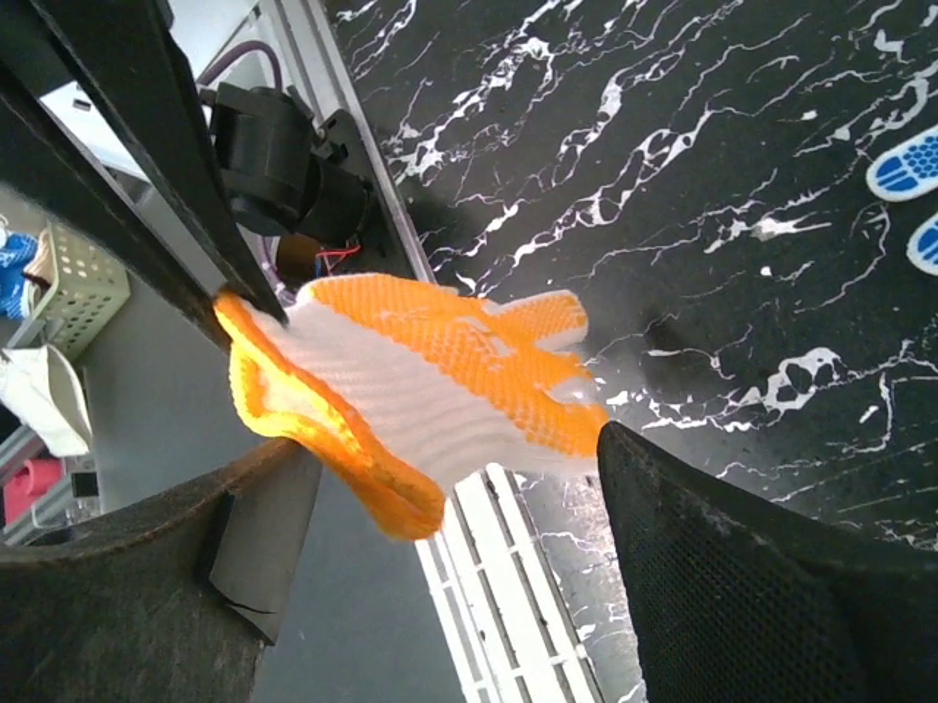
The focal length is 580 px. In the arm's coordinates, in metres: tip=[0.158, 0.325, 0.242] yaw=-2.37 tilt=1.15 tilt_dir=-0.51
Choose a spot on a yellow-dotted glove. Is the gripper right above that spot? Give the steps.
Yellow-dotted glove: pixel (415, 384)
Where the gripper would land: (460, 433)
Offset right in the picture ~ -0.011 m
Offset up in the picture ~ 0.013 m
Picture right, in the arm's axes = (cos(yaw), sin(yaw)) = (cos(-2.37), sin(-2.37)) = (-0.717, -0.697)
Picture up, in the arm's axes = (-sin(yaw), cos(yaw)) = (0.697, -0.717)
Move = offset right * picture right + offset up * picture up = -0.011 * (-0.717, -0.697) + 0.013 * (0.697, -0.717) = (0.017, -0.002) m
Target = tip + move = (0.158, 0.325) + (0.017, -0.002) = (0.175, 0.323) m
Length of the move = sqrt(0.017**2 + (-0.002)**2) = 0.017 m
Lined up (within 0.02 m)? 0.017 < 0.02, so yes
